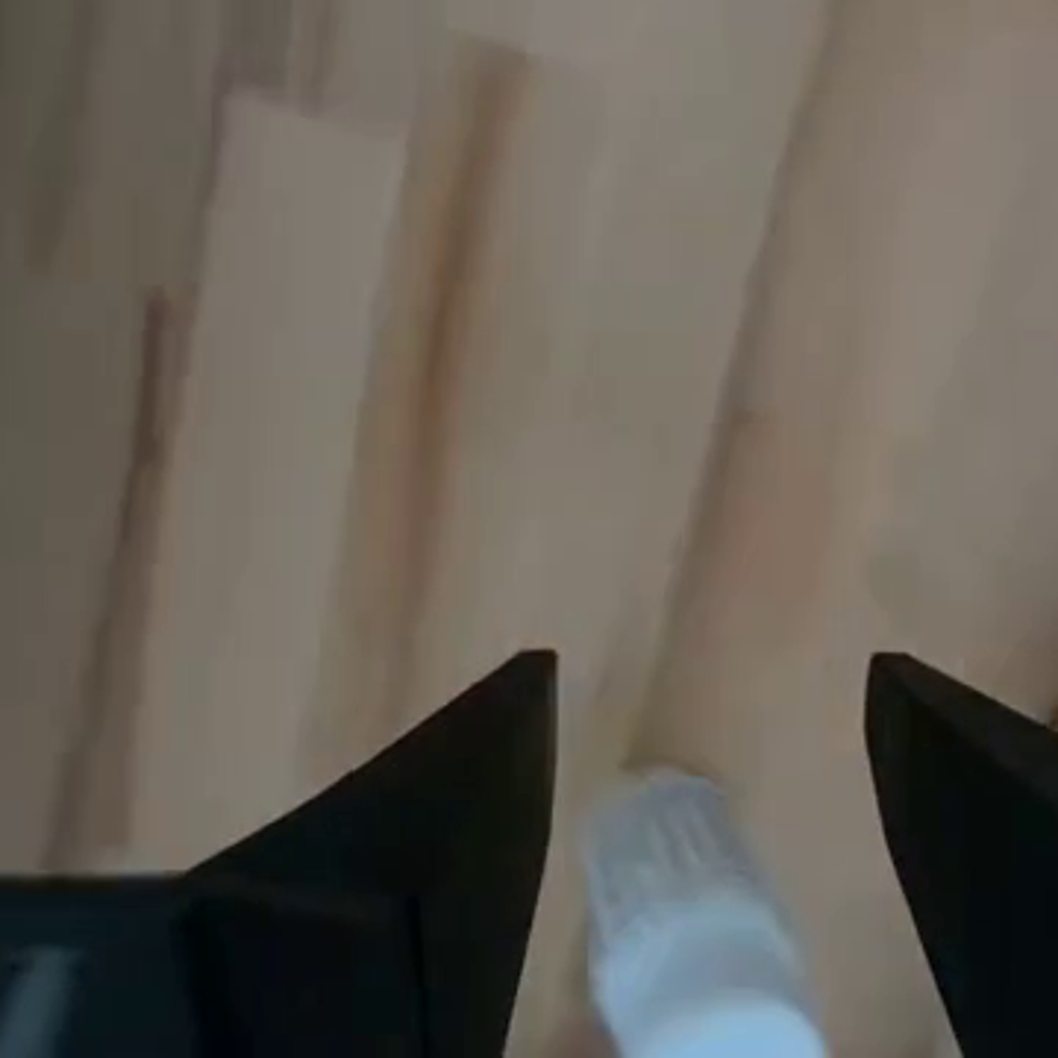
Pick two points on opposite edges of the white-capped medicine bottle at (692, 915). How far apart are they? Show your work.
Actual span ≈ 4.8 cm
Opposite edges: (591, 921), (779, 911)
Span in the image = sqrt((779 - 591)^2 + (921 - 911)^2) = 188 px
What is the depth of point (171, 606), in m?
0.251
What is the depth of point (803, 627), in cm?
28.3
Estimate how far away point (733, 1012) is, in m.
0.197
